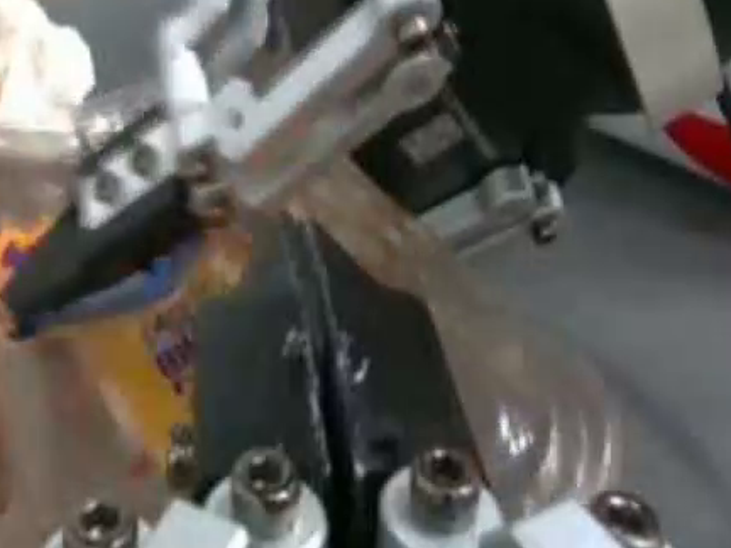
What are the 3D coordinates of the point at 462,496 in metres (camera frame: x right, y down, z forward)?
(0.010, 0.018, 0.093)

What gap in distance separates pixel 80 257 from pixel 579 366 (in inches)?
6.13

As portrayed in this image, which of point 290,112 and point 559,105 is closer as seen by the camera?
point 290,112

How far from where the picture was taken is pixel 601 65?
0.155 m

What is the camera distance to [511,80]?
0.544 ft

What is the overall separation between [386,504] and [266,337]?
3.1 centimetres

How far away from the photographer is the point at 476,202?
0.190m

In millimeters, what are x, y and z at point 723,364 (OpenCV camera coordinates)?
(109, 21, 276)

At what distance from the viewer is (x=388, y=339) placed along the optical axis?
121 mm

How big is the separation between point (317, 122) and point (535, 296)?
0.158 metres

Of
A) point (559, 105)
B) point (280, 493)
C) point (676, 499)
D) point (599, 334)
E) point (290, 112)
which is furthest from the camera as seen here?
point (599, 334)

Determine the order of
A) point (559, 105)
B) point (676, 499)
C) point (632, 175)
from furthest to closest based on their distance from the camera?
1. point (632, 175)
2. point (676, 499)
3. point (559, 105)

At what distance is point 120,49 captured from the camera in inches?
15.24

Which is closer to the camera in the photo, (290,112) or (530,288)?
(290,112)

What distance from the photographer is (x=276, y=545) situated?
0.091 m

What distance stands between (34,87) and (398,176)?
0.156 meters

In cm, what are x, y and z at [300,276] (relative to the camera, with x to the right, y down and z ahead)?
(-1.1, 0.0, 13.1)

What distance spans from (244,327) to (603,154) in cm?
28.2

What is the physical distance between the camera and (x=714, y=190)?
1.195 ft

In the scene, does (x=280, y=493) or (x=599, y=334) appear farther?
(x=599, y=334)

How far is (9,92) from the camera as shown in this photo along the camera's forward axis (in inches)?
10.52

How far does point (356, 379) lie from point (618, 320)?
18.9cm

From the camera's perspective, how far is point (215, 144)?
0.145m
